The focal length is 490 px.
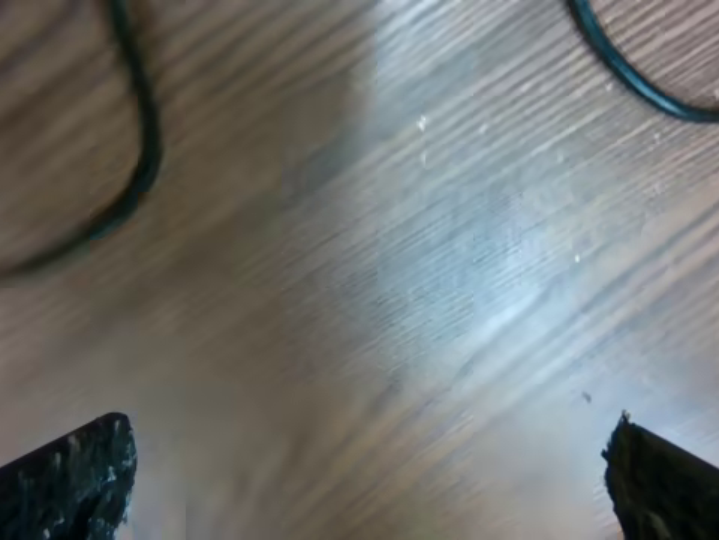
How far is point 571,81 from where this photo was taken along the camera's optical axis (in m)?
0.146

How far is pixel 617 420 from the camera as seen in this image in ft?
0.740

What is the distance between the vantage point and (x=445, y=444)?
0.221 metres

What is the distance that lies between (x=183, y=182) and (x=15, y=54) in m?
0.050

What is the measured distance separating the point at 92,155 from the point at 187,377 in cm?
8.6

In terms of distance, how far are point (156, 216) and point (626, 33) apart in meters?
0.152

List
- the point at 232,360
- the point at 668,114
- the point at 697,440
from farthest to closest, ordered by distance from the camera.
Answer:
the point at 697,440, the point at 232,360, the point at 668,114

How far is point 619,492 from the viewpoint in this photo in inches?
3.51

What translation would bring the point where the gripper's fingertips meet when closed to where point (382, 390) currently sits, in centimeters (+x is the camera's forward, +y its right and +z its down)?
(10.4, 0.7, 1.6)

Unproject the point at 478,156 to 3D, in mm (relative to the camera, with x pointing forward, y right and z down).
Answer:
(155, 38, -36)

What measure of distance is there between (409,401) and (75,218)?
0.457 ft

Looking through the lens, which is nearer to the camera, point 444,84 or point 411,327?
point 444,84

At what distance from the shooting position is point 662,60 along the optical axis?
0.145 m

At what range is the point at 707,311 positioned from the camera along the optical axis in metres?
0.198

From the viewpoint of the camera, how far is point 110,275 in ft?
0.530

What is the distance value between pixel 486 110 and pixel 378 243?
0.055m

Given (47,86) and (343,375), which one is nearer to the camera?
(47,86)

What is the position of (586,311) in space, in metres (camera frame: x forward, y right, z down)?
(0.191, 0.091, 0.016)

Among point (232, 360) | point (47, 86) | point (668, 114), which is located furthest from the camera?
point (232, 360)

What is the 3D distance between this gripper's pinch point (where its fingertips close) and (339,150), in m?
0.089

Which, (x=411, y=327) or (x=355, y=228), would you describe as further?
(x=411, y=327)

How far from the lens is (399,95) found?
5.62 inches

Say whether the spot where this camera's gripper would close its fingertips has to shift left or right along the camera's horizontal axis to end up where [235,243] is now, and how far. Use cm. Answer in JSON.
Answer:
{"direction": "left", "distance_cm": 4.3}

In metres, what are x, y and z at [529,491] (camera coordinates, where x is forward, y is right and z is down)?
(0.245, 0.087, 0.113)

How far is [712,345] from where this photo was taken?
20.8 centimetres

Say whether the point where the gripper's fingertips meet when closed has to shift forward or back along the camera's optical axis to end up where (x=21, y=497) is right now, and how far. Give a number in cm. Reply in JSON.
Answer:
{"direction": "back", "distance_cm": 2.8}

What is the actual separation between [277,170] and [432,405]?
0.119 meters
